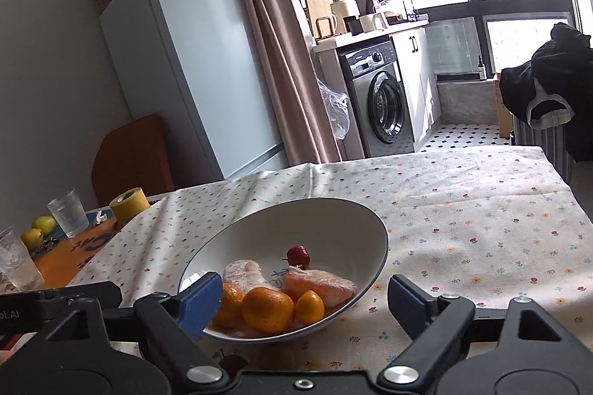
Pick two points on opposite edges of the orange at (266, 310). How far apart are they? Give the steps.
Actual span ≈ 4.2 cm
Endpoints: (242, 303), (293, 319)
Apparent span = sqrt((293 - 242)^2 + (319 - 303)^2) = 53 px
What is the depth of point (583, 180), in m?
0.763
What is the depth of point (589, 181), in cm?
74.7
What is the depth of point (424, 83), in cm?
233.7
